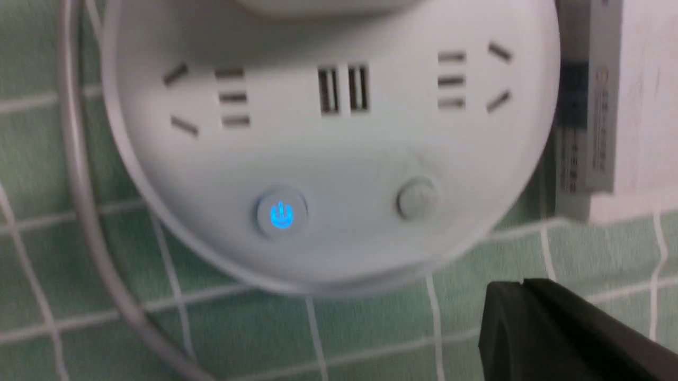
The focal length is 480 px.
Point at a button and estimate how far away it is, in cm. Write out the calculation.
Pixel: (281, 208)
Opposite edges: (257, 217), (306, 207)
Apparent size = sqrt((306 - 257)^2 + (217 - 207)^2) = 50 px
Real size: about 1.5 cm
Depth = focal length * real size / apparent size = 480 * 1.5 / 50 = 14.4 cm
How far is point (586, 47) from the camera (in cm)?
14.5
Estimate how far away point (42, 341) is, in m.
0.181
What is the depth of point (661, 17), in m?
0.135
